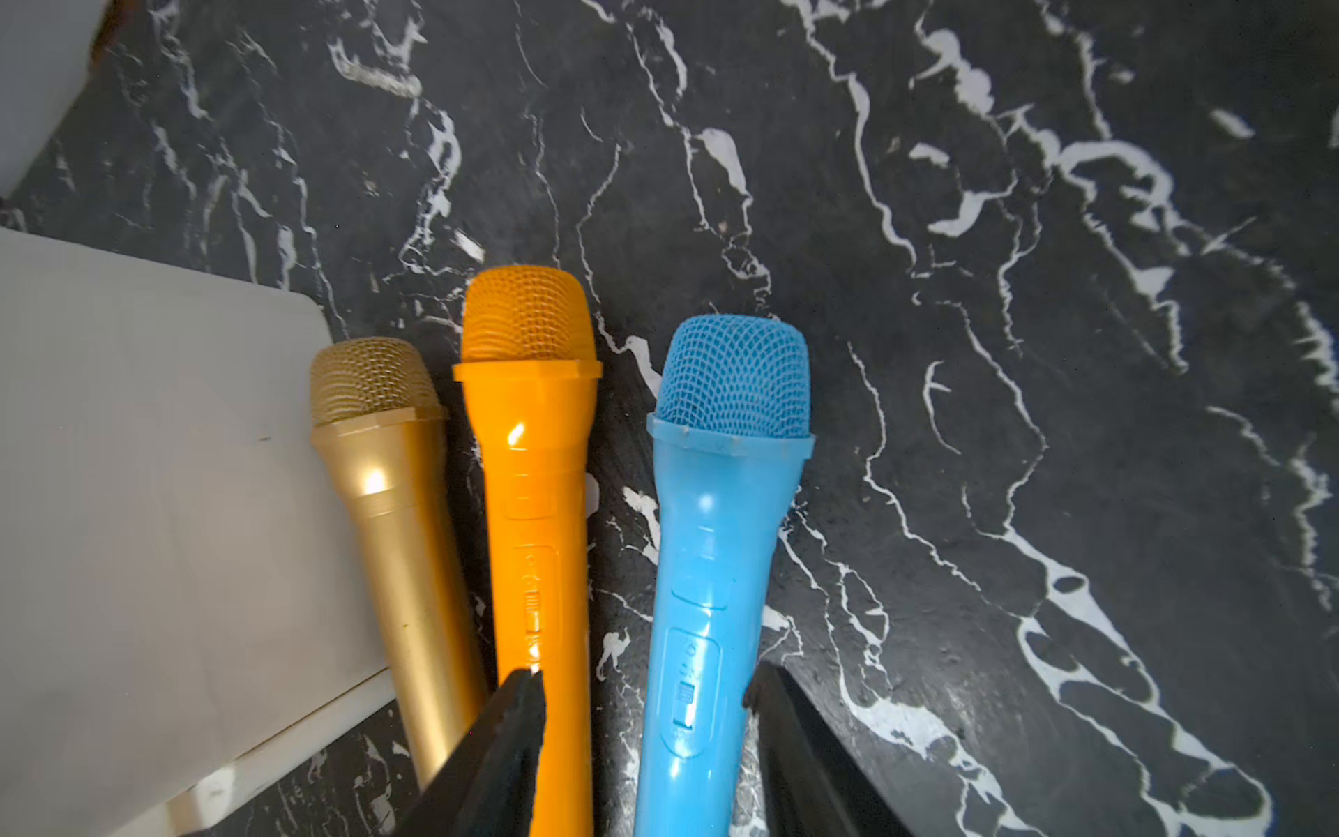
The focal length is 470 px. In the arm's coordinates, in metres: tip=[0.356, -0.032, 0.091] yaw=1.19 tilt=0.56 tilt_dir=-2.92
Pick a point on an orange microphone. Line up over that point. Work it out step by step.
Orange microphone: at (527, 373)
Going straight down, the gripper lands at: (717, 614)
Error right in the picture ≈ -0.058 m
Error up in the picture ≈ 0.064 m
Picture right, in the arm's axes = (cos(yaw), sin(yaw)) = (cos(1.19), sin(1.19)) = (0.372, 0.928)
Picture up, in the arm's axes = (-sin(yaw), cos(yaw)) = (-0.928, 0.372)
Move = error right × picture right + error up × picture up = -0.058 × (0.372, 0.928) + 0.064 × (-0.928, 0.372) = (-0.081, -0.030) m
Target = tip + move = (0.356, -0.032) + (-0.081, -0.030) = (0.275, -0.062) m
Length of the move = √((-0.081)² + (-0.030)²) = 0.086 m
Lined up before moving (within 0.02 m)? 0.086 ≥ 0.02, so no
